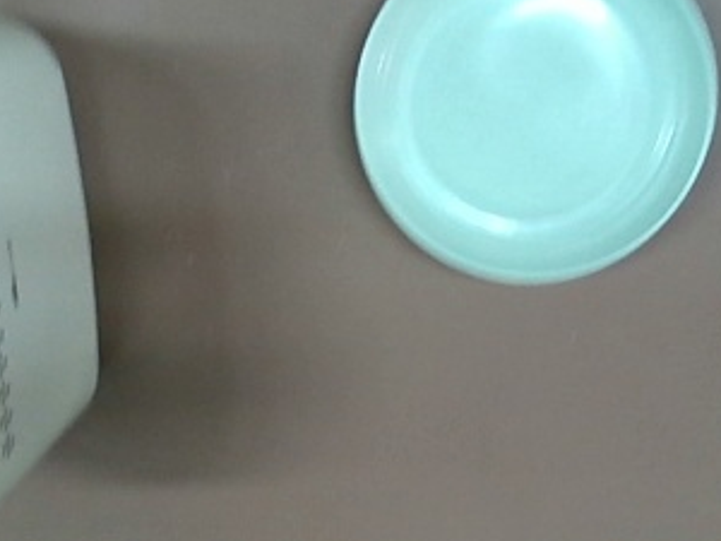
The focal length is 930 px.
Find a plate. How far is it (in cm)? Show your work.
Position in the image: (539, 68)
Edges: (356, 98), (714, 98)
Size in the image = 714 − 356 = 358 px
Actual size ≈ 19.9 cm
Distance from the camera = focal length × actual size ÷ size in the image = 930 × 19.9 ÷ 358 = 51.7 cm
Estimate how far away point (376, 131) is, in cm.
52.8
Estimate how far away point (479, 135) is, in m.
0.536
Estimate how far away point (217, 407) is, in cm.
58.5
